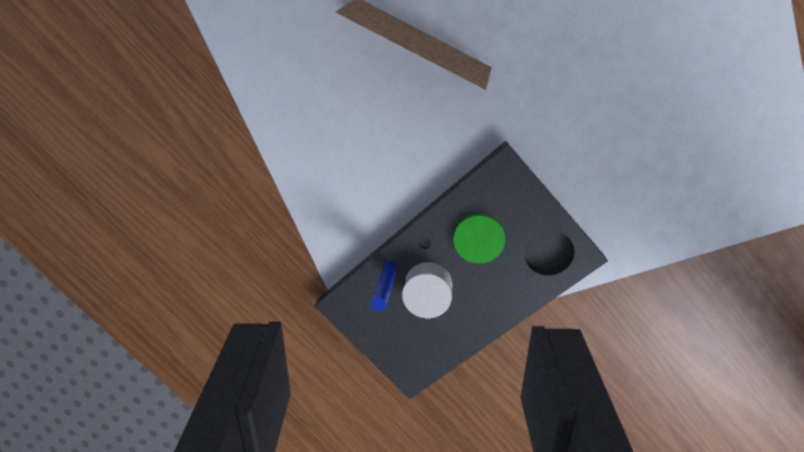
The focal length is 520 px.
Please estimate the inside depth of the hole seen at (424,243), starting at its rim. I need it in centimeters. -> Roughly 0.4cm
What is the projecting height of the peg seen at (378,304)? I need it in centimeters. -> Roughly 6.5cm
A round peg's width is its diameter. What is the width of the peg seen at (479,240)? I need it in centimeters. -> Roughly 4.0cm
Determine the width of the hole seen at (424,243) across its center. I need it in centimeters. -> Roughly 1.0cm
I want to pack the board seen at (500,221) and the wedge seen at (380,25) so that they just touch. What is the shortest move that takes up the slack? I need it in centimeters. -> Roughly 4.6cm
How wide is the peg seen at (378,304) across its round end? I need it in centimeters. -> Roughly 1.1cm
